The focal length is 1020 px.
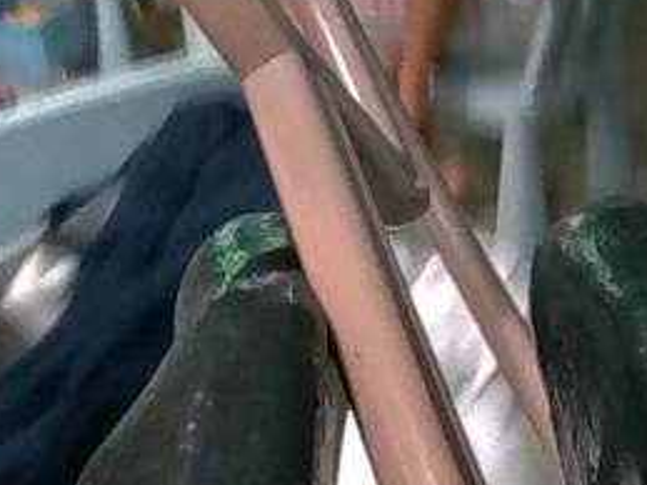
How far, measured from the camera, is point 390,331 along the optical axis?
8.2cm

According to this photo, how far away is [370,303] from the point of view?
8.3 centimetres

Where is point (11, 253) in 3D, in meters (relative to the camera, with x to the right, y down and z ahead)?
(-0.184, 0.006, 0.605)

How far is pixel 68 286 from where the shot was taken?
58.2cm

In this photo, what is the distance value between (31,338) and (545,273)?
0.530 meters

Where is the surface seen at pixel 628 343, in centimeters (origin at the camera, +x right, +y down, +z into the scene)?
(2.2, 0.7, 7.1)

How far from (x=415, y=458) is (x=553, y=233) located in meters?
0.025

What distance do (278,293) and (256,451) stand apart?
1.8 centimetres

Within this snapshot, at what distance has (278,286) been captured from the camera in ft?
0.270

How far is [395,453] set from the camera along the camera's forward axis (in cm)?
7.9

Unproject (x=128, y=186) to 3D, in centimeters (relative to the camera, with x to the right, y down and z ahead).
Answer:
(-11.2, -3.3, 59.1)

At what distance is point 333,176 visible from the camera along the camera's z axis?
8.8 cm

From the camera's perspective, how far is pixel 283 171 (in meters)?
0.089

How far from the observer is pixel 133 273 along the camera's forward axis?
0.550 metres

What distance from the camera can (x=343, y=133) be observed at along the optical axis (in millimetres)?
91
